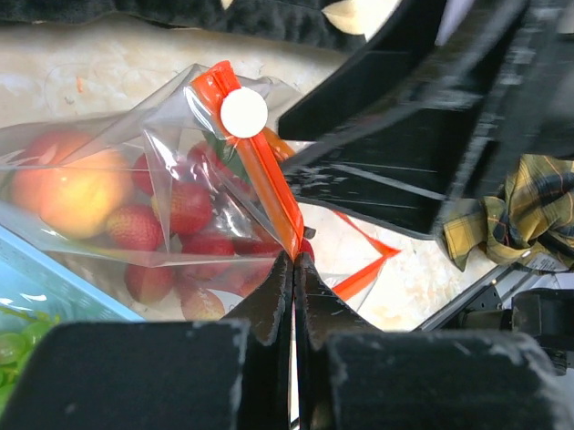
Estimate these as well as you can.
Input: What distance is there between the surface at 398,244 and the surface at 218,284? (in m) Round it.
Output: The distance is about 0.30 m.
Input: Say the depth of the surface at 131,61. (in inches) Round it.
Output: About 13 in from the camera.
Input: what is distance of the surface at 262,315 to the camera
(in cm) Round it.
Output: 8 cm from the camera.
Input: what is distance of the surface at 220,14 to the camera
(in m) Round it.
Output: Its depth is about 0.33 m.
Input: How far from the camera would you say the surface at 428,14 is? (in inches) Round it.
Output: That's 6 in.
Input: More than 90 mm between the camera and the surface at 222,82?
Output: yes
